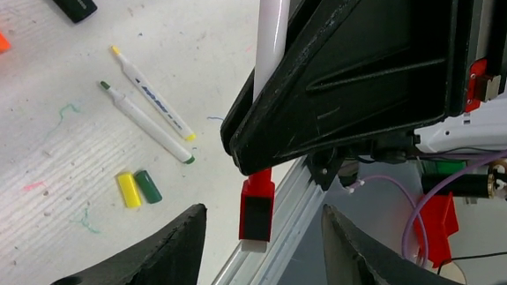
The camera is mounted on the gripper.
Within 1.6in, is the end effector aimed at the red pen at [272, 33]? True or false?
False
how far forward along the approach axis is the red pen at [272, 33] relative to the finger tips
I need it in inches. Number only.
0.8
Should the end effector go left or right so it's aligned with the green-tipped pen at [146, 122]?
left
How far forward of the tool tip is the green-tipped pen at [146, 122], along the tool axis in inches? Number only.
5.8
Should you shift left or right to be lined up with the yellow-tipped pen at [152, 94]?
left
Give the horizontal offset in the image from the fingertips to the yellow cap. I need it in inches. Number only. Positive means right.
-5.1
